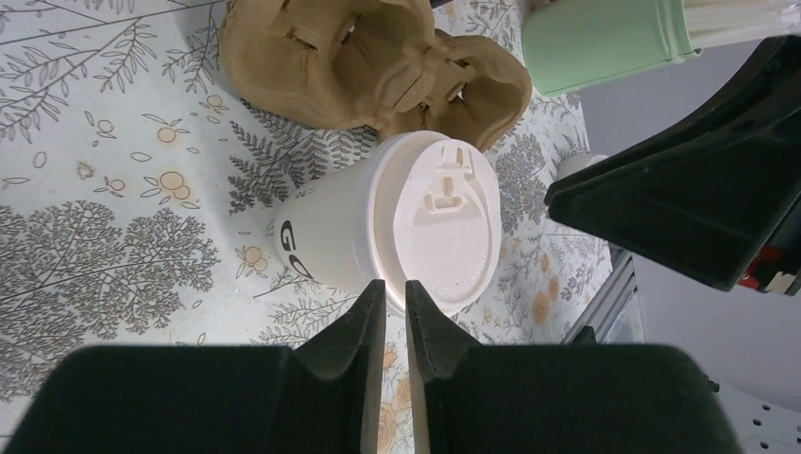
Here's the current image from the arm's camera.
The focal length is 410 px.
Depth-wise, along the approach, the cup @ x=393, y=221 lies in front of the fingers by 0.026m.
